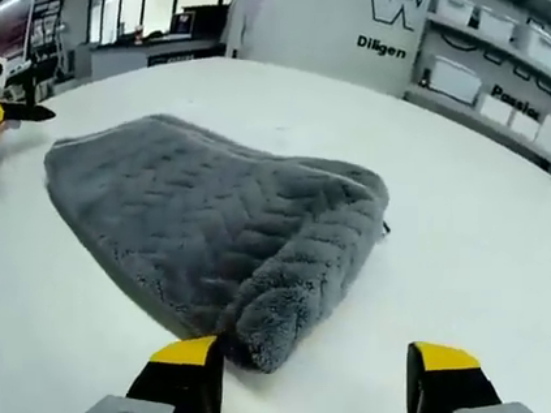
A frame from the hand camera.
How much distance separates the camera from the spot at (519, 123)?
About 1.32m from the camera.
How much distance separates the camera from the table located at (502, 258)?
About 0.22m from the camera.
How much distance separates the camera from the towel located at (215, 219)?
About 0.17m from the camera.
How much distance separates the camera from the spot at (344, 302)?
About 0.17m from the camera.
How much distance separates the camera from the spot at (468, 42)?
About 1.60m from the camera.
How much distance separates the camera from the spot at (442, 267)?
About 0.20m from the camera.
